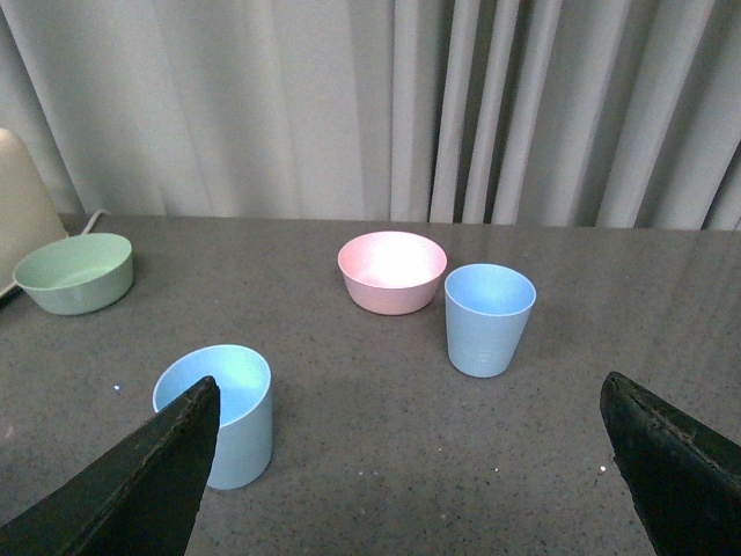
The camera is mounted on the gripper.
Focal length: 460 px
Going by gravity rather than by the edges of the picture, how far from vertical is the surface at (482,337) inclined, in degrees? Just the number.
10
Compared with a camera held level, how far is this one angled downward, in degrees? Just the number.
32
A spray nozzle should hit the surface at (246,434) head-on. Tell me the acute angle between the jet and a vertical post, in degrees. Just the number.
85
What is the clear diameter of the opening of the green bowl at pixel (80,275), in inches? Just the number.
4.5
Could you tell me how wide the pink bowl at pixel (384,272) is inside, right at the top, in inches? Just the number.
4.4
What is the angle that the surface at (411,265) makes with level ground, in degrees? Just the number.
53
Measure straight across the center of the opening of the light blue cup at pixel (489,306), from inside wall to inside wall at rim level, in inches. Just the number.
2.8
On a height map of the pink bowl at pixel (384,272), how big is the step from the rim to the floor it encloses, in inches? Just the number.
1.7
